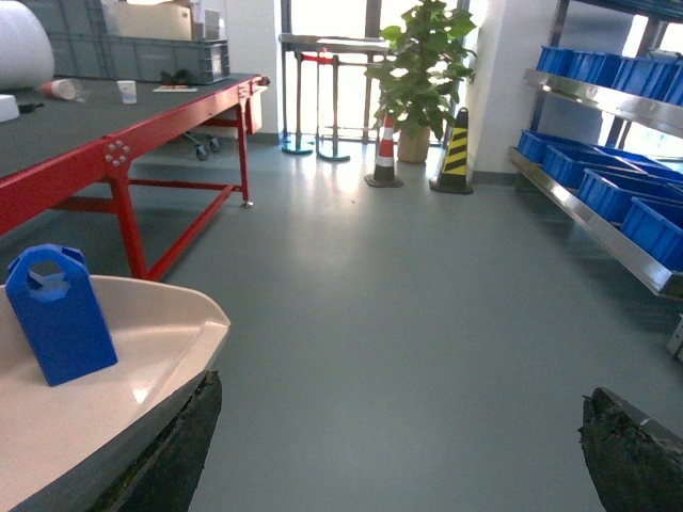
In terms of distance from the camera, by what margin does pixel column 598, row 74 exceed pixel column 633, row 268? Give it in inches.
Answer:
16.4 in
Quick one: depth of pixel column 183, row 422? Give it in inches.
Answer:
3.2 in
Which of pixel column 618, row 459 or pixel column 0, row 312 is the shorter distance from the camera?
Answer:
Pixel column 618, row 459
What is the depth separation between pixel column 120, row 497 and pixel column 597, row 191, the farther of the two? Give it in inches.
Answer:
85.2 in
